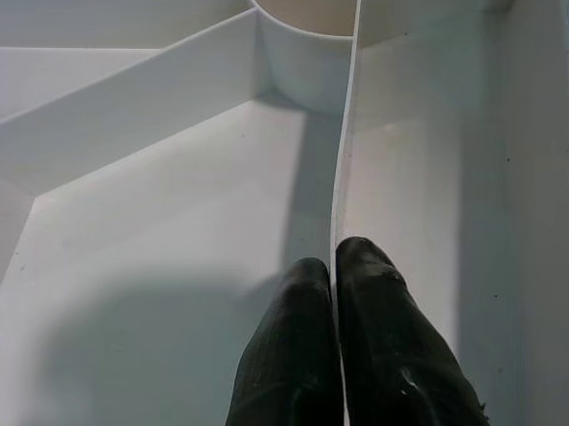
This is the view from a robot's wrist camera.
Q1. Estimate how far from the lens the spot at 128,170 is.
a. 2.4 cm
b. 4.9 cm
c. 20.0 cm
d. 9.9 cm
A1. c.

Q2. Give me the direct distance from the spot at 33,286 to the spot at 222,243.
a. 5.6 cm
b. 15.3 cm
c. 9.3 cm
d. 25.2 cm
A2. c.

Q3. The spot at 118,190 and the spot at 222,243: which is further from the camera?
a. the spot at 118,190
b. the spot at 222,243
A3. a.

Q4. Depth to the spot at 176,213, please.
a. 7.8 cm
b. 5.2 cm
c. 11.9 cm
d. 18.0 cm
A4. d.

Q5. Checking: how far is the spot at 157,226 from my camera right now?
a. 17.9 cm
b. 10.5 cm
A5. a.

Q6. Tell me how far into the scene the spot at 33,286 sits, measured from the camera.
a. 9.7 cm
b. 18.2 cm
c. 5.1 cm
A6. b.

